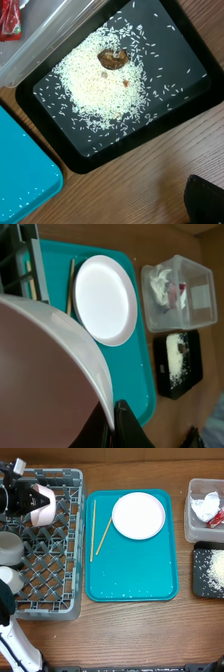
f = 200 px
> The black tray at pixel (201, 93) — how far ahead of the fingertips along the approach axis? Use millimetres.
204 millimeters
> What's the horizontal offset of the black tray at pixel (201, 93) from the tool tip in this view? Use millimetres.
right: 163 millimeters
